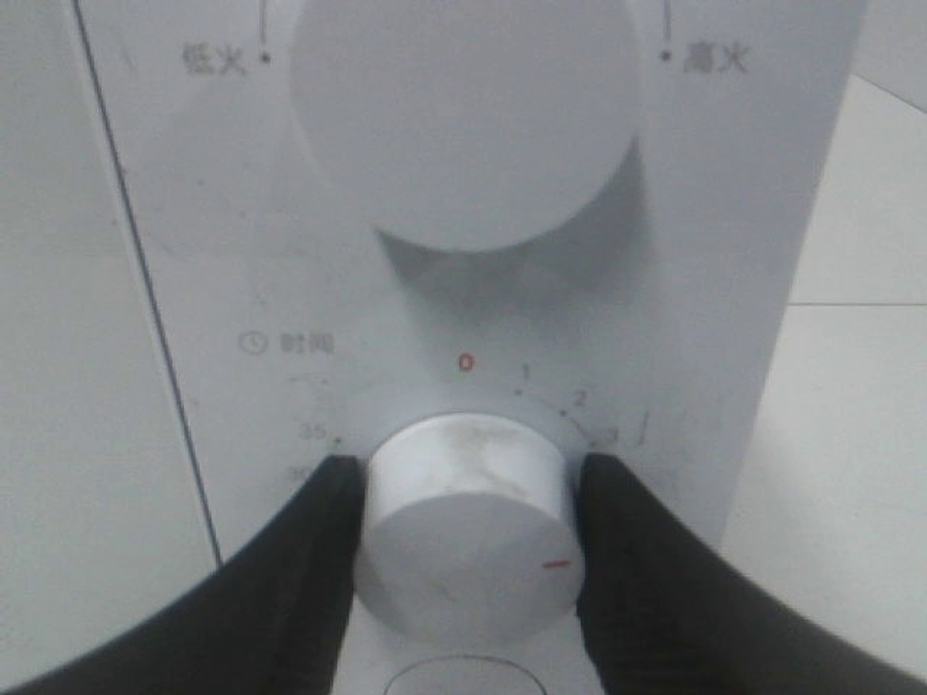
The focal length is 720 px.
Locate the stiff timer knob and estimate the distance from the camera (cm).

[459, 529], 11 cm

